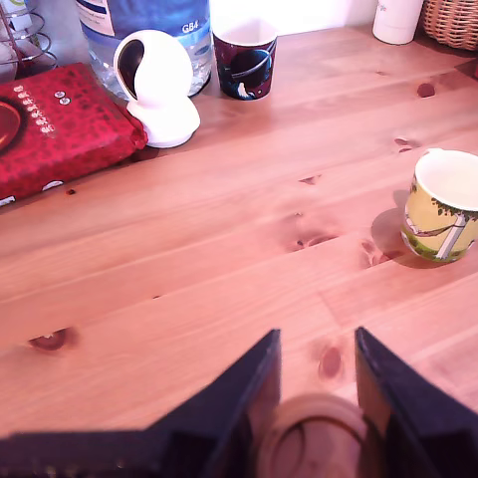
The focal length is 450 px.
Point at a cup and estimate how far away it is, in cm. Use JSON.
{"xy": [457, 189], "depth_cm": 44.9}
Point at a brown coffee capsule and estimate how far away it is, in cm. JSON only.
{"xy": [318, 435], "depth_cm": 8.7}
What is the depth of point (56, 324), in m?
0.371
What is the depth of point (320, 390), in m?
0.352
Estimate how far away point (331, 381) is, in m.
0.358
